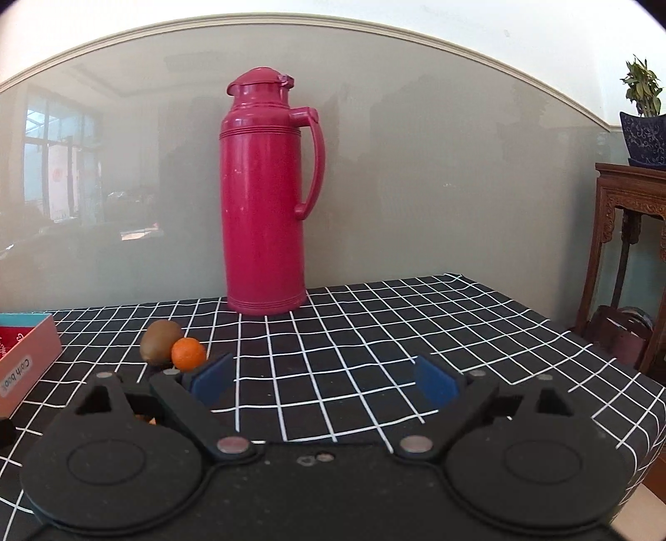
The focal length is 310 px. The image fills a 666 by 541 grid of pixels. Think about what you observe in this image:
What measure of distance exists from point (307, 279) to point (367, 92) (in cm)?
38.8

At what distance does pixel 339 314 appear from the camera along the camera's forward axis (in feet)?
1.510

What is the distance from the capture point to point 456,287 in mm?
566

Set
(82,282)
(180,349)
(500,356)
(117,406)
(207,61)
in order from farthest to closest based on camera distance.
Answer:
(82,282) > (207,61) > (500,356) > (180,349) > (117,406)

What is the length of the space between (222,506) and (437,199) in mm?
663

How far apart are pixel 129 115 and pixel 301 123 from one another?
0.340 metres

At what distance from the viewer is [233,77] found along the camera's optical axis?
45.6 centimetres

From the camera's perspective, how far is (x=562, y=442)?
0.046 metres

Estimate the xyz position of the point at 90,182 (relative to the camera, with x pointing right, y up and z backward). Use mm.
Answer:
(-447, 190, -439)

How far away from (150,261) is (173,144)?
0.724 feet

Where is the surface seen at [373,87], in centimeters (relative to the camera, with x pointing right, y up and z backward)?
(9.3, 38.3, -51.8)

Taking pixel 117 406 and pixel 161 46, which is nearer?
pixel 117 406

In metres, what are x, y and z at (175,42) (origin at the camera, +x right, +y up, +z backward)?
(-0.286, 0.454, -0.401)

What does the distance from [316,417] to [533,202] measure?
791 millimetres

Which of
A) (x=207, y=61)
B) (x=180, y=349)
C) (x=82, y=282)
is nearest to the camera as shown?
(x=180, y=349)

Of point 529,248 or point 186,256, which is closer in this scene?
point 186,256

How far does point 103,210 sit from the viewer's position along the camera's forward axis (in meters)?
0.462

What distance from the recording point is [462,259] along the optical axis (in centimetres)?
66.8

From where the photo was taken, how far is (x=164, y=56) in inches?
15.99

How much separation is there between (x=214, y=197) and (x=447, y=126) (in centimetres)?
49.9

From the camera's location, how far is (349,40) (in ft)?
1.565

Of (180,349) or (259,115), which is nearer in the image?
(180,349)

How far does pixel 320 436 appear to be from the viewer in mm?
228
